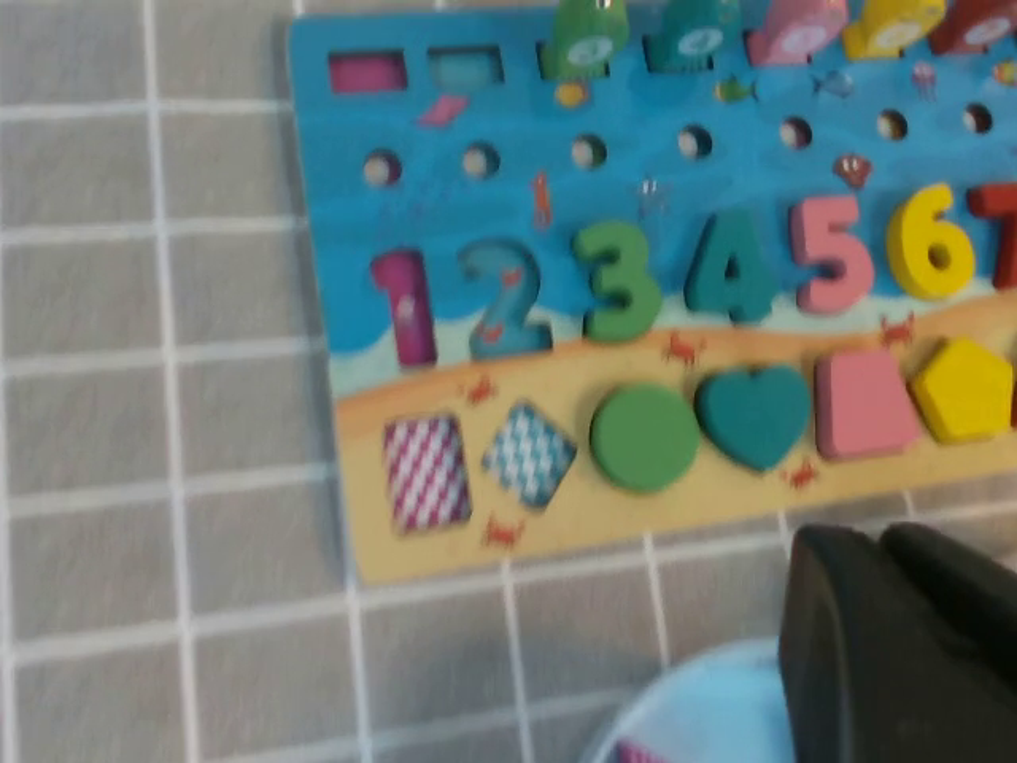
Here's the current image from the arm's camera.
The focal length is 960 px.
Question: narrower than 2 cm, the green circle near (642, 437)? True or false?
Answer: false

Question: More than 6.2 cm wide: is that true of the teal heart near (757, 418)? True or false?
Answer: false

Question: What's the distance between the board near (461, 207) and the green circle near (642, 437) in cm? Roughly is fine.
Answer: 10 cm

